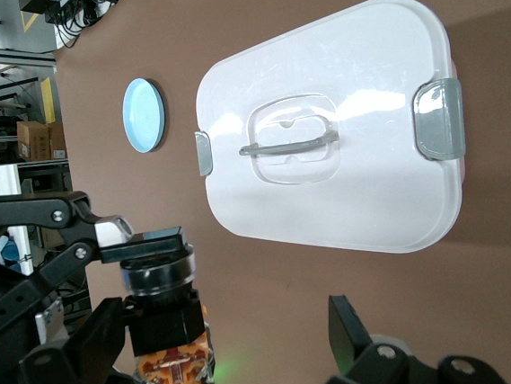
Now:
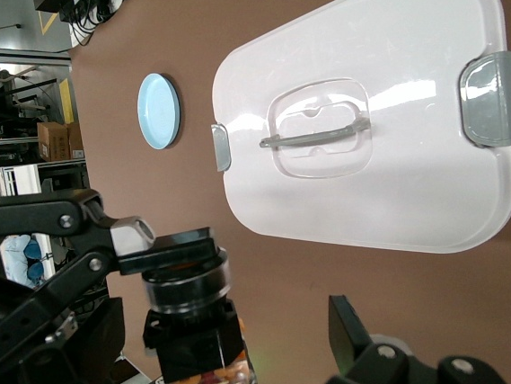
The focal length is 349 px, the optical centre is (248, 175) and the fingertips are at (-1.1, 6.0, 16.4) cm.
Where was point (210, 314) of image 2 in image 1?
[176, 298]
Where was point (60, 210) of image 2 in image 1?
[53, 207]
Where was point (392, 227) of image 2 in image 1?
[357, 229]
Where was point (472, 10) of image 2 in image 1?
[423, 41]
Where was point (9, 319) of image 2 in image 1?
[6, 297]
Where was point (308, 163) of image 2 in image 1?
[284, 170]
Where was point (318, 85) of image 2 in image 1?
[293, 99]
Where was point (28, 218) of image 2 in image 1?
[26, 212]
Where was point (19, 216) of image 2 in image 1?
[19, 210]
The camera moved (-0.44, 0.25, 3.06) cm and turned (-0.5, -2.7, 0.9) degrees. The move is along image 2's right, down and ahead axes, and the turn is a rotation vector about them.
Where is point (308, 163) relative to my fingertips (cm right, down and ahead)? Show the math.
In image 1: (284, 170)
Lens distortion: small
Corrected for the turn = (284, 170) rotated by (0.5, 2.7, -0.9) degrees = (301, 166)
Parallax in x = 301 - 308 = -7 px, too small to triangulate
Depth ≈ 38.1 cm
Right of the camera = (x - centre x) × depth / focal length = (308 - 248) × 38.1 / 349 = 6.6 cm
Down from the camera = (y - centre y) × depth / focal length = (163 - 175) × 38.1 / 349 = -1.3 cm
Offset = (right, down, depth) - fingertips = (6.6, -1.3, 38.1) - (-1.1, 6.0, 16.4) = (7.7, -7.3, 21.7) cm
If I closed now, would that point be between the fingertips? no
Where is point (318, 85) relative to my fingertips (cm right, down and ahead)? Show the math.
In image 1: (293, 99)
Lens distortion: small
Corrected for the turn = (293, 99) rotated by (0.5, 2.7, -0.9) degrees = (309, 94)
Parallax in x = 309 - 318 = -9 px, too small to triangulate
Depth ≈ 35.6 cm
Right of the camera = (x - centre x) × depth / focal length = (318 - 248) × 35.6 / 349 = 7.1 cm
Down from the camera = (y - centre y) × depth / focal length = (85 - 175) × 35.6 / 349 = -9.2 cm
Offset = (right, down, depth) - fingertips = (7.1, -9.2, 35.6) - (-1.1, 6.0, 16.4) = (8.2, -15.2, 19.2) cm
If I closed now, would that point be between the fingertips? no
